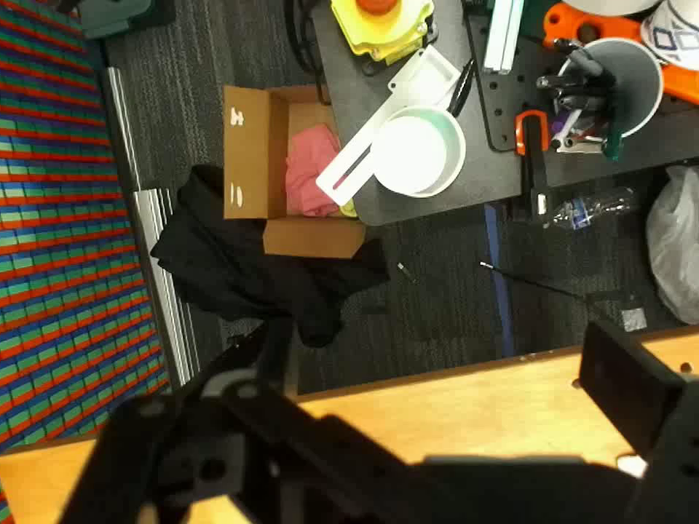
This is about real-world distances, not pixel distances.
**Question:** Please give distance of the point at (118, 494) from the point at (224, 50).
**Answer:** 1.436 m.

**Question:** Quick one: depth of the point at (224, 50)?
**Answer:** 1.368 m.

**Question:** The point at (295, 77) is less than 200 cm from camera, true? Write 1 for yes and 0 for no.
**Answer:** 1

